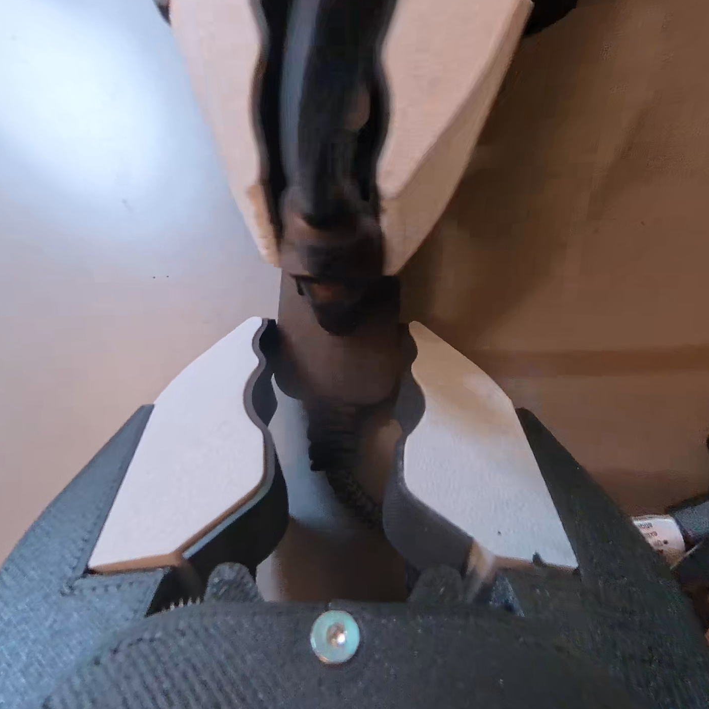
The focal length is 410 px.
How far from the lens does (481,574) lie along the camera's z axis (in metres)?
0.064

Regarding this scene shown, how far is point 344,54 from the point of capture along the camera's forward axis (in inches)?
2.24

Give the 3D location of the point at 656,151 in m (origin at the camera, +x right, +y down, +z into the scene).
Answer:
(0.117, -0.079, 0.166)

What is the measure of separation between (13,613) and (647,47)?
26.1cm

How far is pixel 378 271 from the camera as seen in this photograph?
0.096 m

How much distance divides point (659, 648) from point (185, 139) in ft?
0.680

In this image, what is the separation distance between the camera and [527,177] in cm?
16.5

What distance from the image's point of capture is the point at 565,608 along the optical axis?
0.189 ft

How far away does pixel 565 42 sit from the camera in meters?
0.176

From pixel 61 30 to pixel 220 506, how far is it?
237 mm

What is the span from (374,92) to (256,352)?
0.066 meters

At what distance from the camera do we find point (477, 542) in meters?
0.065

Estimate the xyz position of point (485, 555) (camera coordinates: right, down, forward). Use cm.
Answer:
(2.0, 3.1, 6.4)

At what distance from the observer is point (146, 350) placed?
0.154m

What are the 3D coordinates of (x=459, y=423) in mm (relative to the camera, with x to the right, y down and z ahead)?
(22, 15, 89)

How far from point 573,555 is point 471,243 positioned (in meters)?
0.122

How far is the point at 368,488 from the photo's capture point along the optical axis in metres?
0.144
